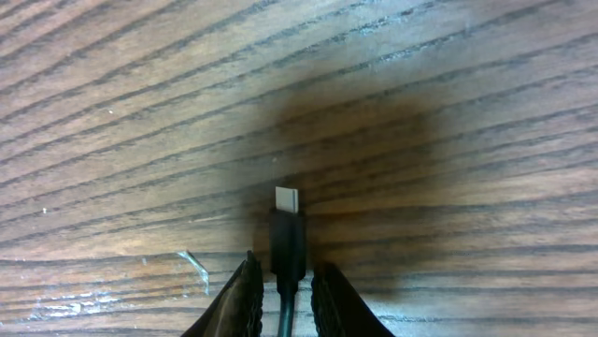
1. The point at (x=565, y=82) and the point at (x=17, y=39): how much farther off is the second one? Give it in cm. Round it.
around 3 centimetres
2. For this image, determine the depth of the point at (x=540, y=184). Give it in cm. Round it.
around 8 centimetres
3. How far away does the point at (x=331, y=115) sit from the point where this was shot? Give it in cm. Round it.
around 9 centimetres
